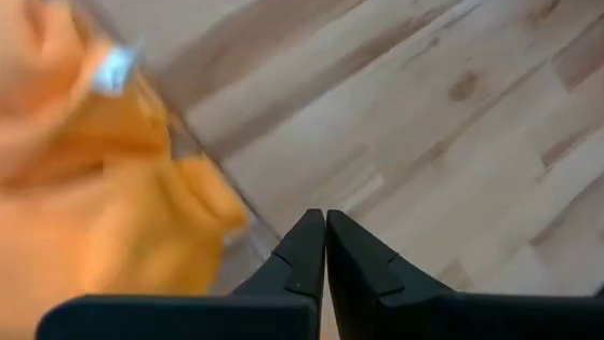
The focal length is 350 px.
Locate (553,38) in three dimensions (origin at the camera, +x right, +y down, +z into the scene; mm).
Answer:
(242, -127, 336)

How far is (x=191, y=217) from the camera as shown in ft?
0.634

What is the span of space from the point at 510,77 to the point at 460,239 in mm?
157

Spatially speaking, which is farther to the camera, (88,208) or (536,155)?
(536,155)

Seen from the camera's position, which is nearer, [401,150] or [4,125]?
[4,125]

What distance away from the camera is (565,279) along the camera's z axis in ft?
1.138

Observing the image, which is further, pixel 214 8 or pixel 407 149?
pixel 407 149

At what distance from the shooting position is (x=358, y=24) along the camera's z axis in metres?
0.283

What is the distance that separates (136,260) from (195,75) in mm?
141

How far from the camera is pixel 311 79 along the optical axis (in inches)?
10.78

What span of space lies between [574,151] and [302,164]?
0.278m

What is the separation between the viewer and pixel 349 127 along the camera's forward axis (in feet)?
0.930

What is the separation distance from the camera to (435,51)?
30.3 centimetres

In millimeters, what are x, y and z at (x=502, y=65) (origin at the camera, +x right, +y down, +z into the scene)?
(184, -96, 322)

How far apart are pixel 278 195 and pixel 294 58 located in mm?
107

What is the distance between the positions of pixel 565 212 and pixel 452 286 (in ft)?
0.471

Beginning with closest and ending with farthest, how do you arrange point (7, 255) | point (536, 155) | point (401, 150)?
point (7, 255) < point (401, 150) < point (536, 155)

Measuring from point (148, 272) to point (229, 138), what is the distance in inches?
4.60

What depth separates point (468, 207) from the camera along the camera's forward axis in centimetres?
31.5

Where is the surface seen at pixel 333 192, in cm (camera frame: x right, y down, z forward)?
(2.5, 1.8, 28.1)

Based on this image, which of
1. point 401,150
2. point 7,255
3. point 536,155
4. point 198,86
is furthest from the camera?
point 536,155

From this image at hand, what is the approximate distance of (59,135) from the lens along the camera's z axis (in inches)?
6.35

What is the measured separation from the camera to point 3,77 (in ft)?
0.506
